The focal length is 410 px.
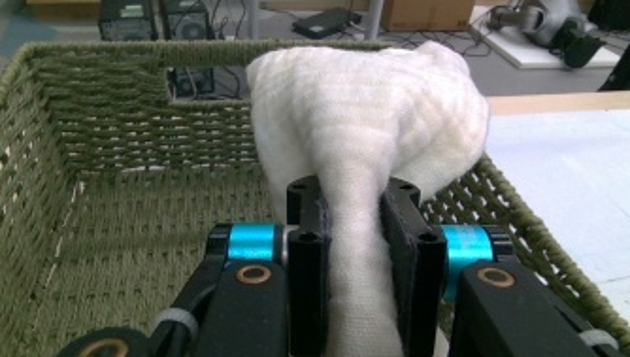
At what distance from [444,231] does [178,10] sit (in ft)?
5.211

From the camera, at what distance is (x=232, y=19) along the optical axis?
7.294ft

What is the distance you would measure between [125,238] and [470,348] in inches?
10.89

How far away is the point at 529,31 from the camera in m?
2.335

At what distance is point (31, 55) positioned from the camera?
26.0cm

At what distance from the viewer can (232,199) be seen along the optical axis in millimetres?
330

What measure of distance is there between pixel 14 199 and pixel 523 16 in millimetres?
2670

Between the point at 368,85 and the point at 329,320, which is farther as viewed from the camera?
the point at 368,85

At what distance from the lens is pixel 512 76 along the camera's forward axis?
2.092 metres

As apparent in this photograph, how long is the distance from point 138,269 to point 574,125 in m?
0.497

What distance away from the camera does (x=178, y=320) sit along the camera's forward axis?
0.062m

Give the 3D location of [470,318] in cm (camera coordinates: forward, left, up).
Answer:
(6.6, -2.5, -2.3)

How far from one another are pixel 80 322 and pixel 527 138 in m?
0.456

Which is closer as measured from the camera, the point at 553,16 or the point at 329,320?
the point at 329,320

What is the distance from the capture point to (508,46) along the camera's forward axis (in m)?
2.315

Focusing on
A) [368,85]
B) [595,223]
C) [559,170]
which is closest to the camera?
[368,85]

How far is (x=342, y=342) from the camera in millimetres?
81

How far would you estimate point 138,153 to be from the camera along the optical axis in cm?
33.0

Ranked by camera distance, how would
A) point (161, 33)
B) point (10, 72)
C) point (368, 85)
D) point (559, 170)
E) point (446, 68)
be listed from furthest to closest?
point (161, 33) → point (559, 170) → point (10, 72) → point (446, 68) → point (368, 85)

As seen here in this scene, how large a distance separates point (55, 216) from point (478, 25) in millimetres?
2696

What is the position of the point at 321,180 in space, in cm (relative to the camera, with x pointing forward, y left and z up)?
(10.9, -0.2, -0.1)

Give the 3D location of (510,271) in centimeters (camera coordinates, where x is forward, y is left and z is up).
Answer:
(7.1, -3.4, -1.6)

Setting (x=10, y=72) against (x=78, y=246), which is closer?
(x=10, y=72)
